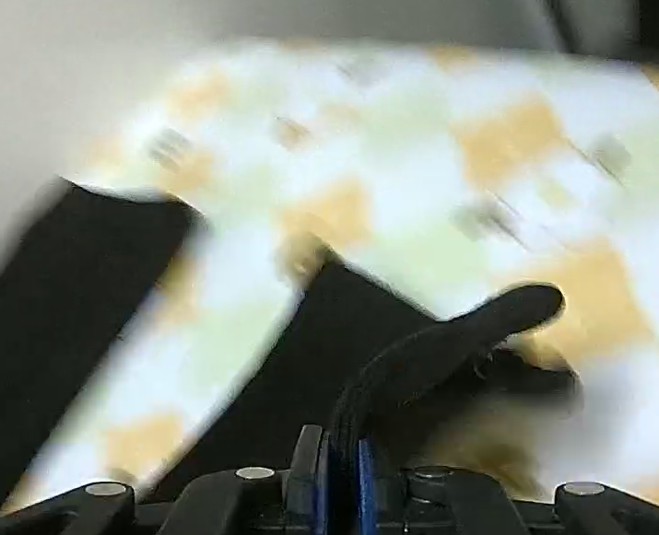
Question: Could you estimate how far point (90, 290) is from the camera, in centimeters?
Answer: About 38.2 centimetres.

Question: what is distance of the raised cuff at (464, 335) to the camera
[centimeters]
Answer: About 13.9 centimetres.

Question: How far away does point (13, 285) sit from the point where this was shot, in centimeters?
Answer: About 43.3 centimetres.

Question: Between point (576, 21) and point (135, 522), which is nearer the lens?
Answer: Point (135, 522).

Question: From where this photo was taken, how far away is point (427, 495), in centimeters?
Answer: About 9.6 centimetres.

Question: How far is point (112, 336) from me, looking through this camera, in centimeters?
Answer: About 35.4 centimetres.

